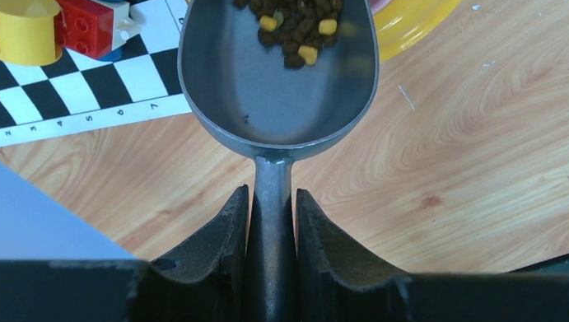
- How far does the spot at pixel 548,29 lie from the point of view of this shot? A rough figure will do. Reply in plain English.
- The camera is separated from the spot at pixel 548,29 by 9 inches.
- What's the range from the camera to the spot at pixel 309,93? A rough figure will do. Reply in plain English.
- The distance from the camera to the spot at pixel 309,93 comes out to 7 inches.
- Along the viewing direction, how far away is the spot at pixel 257,211? A rough figure will do. Reply in plain English.
- The distance between the lens and the spot at pixel 257,211 is 5 inches.
- Compare the spot at pixel 39,54 with the spot at pixel 449,248: which one is closer to the camera? Reply in plain English.
- In the comparison between the spot at pixel 39,54 and the spot at pixel 449,248, the closer to the camera is the spot at pixel 39,54.
- How far from the camera would you say the spot at pixel 277,310 is? A rough figure will do. Reply in plain English.
- The distance from the camera to the spot at pixel 277,310 is 4 inches.
- How far off is the spot at pixel 114,203 from whoever took this picture? A rough figure will do. Reply in plain English.
- The spot at pixel 114,203 appears at a camera distance of 16 inches.
- Give the 3D distance separating the spot at pixel 449,248 and the spot at pixel 114,203. A rough figure will do. Reply in plain English.
- Straight-line distance, the spot at pixel 449,248 to the spot at pixel 114,203: 14 inches.
